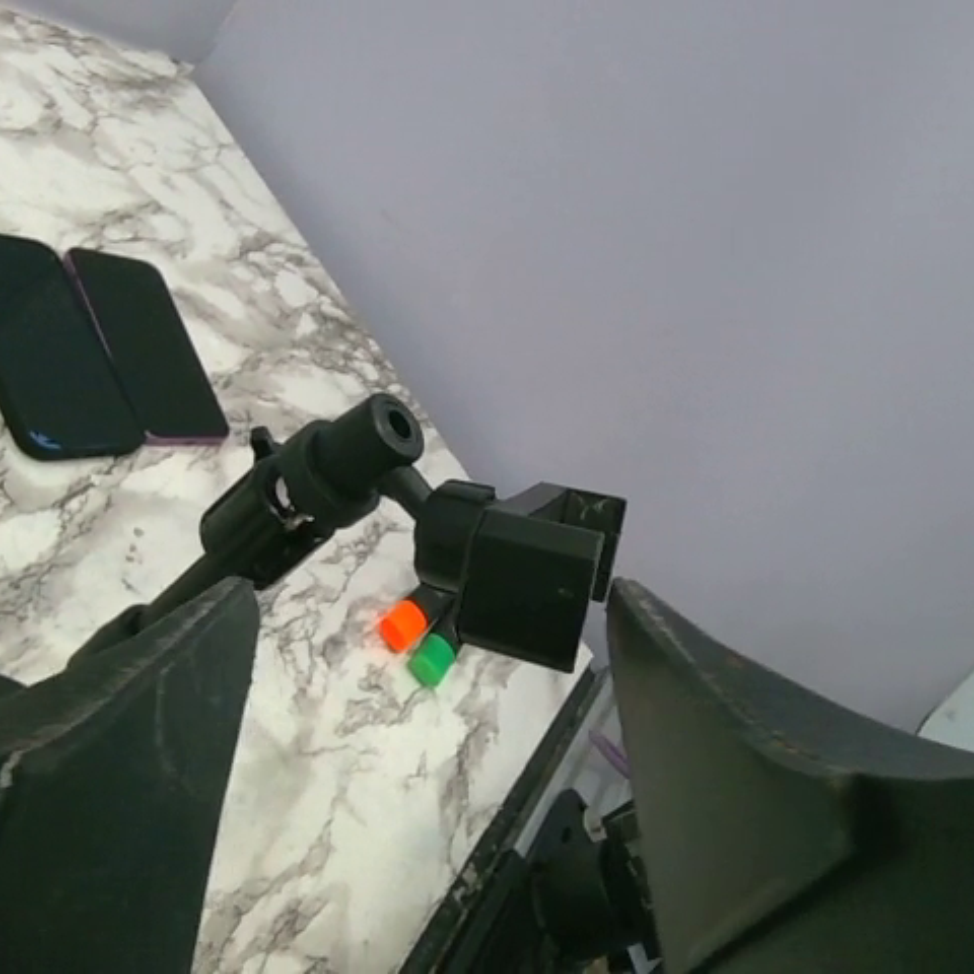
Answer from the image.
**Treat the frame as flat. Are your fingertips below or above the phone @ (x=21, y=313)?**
below

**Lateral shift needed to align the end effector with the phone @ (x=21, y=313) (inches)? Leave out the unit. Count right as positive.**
-9.7

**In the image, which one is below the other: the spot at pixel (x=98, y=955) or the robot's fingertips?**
the spot at pixel (x=98, y=955)

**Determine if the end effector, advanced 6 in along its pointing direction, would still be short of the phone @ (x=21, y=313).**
yes

